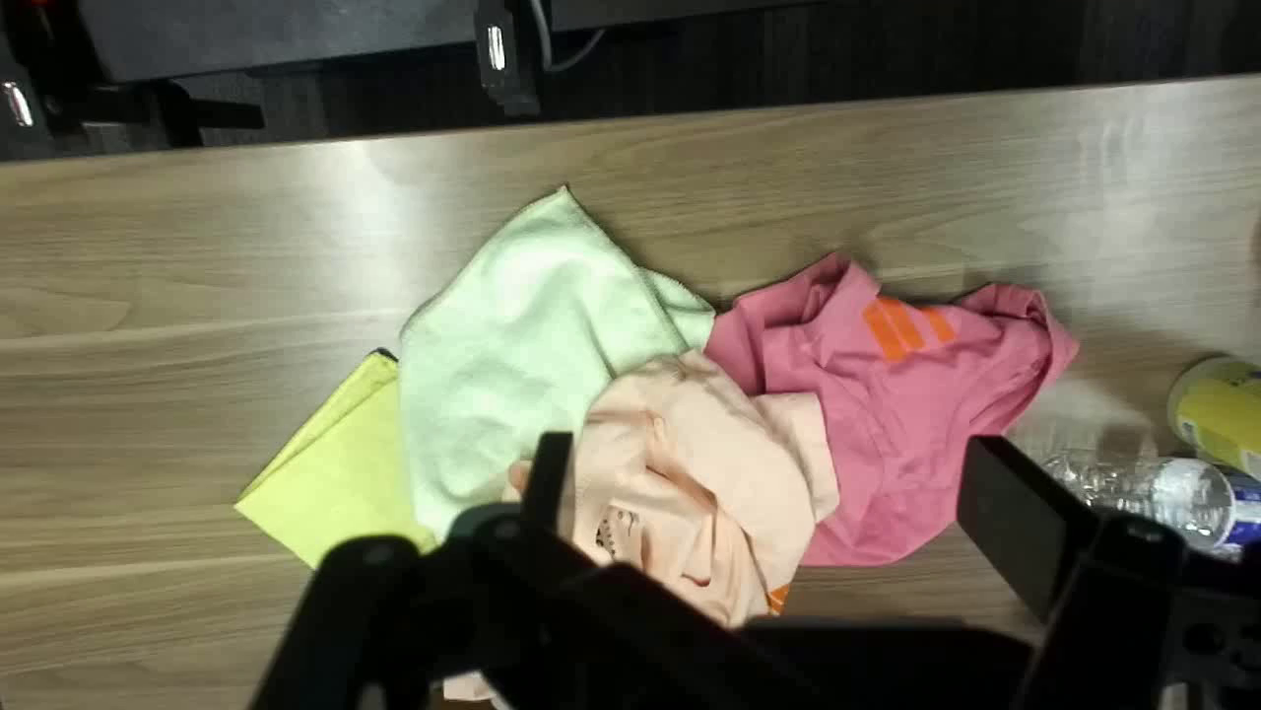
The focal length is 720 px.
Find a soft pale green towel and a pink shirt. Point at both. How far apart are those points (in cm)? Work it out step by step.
Soft pale green towel: at (554, 317), depth ≈ 45.7 cm
Pink shirt: at (926, 376), depth ≈ 49.4 cm
Offset in the image plane ≈ 25.4 cm
Depth offset = 49.4 − 45.7 = 3.7 cm
Total distance = √(offset in the image plane² + depth offset²) = √(25.4² + 3.7²) = 25.7 cm
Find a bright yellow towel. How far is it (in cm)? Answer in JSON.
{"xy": [326, 496], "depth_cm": 50.2}
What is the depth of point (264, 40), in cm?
37.7
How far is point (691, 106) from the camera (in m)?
1.203
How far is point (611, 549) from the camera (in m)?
0.454
